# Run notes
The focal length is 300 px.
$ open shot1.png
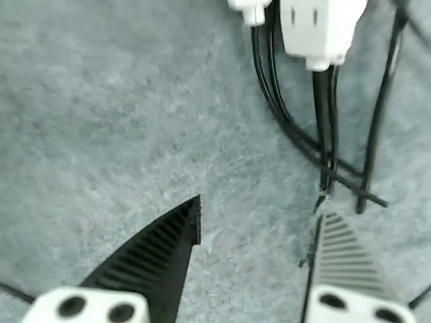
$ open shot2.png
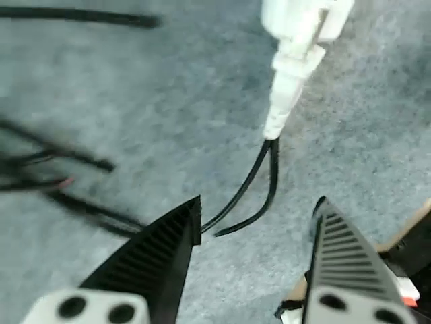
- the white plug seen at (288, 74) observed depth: 4.1 inches.
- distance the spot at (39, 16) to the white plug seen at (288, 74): 3.7 inches.
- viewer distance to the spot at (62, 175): 6.2 inches.
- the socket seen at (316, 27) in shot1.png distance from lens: 5.0 inches.
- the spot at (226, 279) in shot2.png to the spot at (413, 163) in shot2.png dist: 5.8 inches.
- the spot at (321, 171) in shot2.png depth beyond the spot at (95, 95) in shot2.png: 1.4 inches.
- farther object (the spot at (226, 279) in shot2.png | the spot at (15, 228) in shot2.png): The spot at (226, 279) in shot2.png.
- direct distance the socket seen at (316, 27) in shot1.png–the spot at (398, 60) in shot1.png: 2.3 inches.
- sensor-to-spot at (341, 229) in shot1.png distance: 4.0 inches.
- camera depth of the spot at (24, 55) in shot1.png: 6.4 inches.
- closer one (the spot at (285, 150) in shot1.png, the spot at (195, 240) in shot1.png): The spot at (195, 240) in shot1.png.
